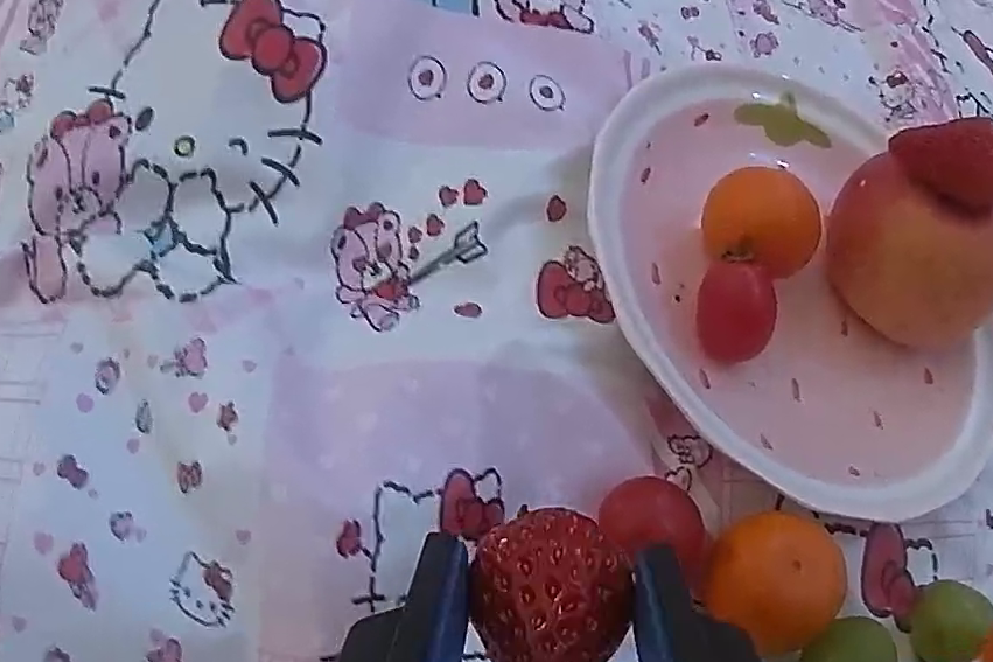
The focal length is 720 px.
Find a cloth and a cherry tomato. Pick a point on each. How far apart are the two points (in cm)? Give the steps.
Cloth: pixel (170, 354), depth ≈ 17.8 cm
Cherry tomato: pixel (734, 312), depth ≈ 23.4 cm
Difference across the image ≈ 16.6 cm
Depth difference = 23.4 - 17.8 = 5.6 cm
Straight-line distance = sqrt(difference across the image^2 + depth difference^2) = sqrt(16.6^2 + 5.6^2) = 17.5 cm
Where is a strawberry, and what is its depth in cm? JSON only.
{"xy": [550, 634], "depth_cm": 10.4}
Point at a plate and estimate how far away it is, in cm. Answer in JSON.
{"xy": [987, 439], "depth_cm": 24.8}
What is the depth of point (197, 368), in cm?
17.8
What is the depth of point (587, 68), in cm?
26.6
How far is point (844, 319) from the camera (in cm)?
27.8
